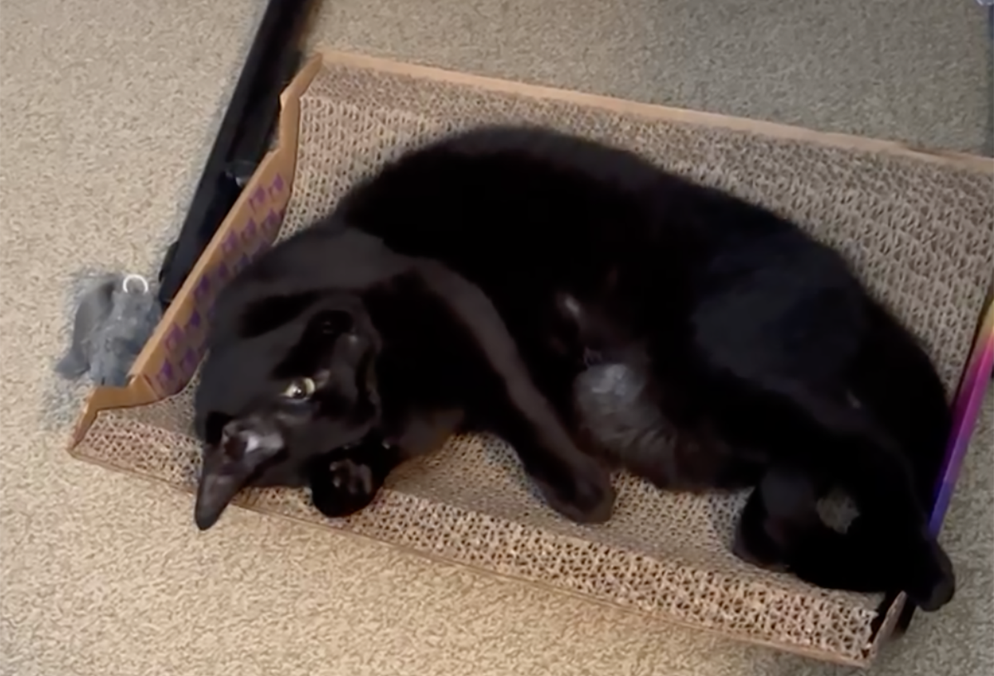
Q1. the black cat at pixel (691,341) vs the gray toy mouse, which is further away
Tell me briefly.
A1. The gray toy mouse, by depth.

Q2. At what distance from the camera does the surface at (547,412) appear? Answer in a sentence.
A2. Its depth is about 103.1 cm.

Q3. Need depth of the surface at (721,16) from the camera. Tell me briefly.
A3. 130.2 cm or so.

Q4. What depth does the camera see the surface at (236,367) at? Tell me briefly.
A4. 101.2 cm.

